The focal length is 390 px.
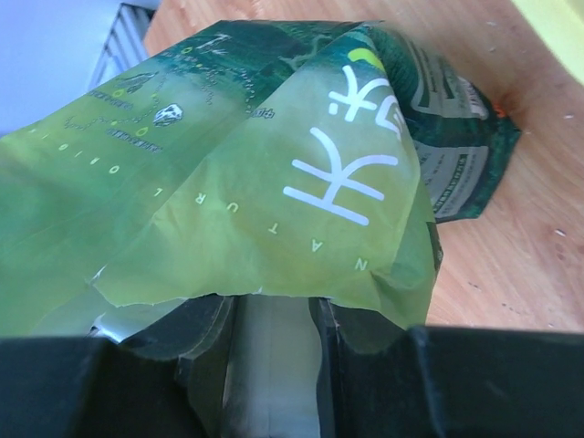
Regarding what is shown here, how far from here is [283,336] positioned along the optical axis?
0.327 ft

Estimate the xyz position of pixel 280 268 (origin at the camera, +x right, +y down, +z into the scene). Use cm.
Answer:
(-0.3, 1.4, 11.0)

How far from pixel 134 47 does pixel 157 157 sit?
1.389 ft

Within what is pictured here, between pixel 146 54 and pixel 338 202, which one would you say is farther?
pixel 146 54

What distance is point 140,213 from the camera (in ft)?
0.441

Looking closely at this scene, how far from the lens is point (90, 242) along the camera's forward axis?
128 millimetres

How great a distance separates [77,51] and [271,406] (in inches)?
23.64

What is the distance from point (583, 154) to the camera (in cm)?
21.6

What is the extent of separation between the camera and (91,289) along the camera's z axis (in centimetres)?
11.6

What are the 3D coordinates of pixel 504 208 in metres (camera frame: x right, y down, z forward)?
(0.132, -0.007, 0.247)

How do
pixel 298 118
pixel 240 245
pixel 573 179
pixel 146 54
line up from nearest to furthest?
pixel 240 245
pixel 298 118
pixel 573 179
pixel 146 54

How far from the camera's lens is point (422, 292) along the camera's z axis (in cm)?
12.1

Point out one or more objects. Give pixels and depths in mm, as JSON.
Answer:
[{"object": "pouch", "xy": [258, 164], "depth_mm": 126}]

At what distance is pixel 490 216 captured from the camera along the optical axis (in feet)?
0.830

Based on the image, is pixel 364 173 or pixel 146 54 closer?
pixel 364 173

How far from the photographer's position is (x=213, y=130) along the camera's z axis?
0.164 metres

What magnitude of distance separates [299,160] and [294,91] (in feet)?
0.092

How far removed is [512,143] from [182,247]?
0.202m
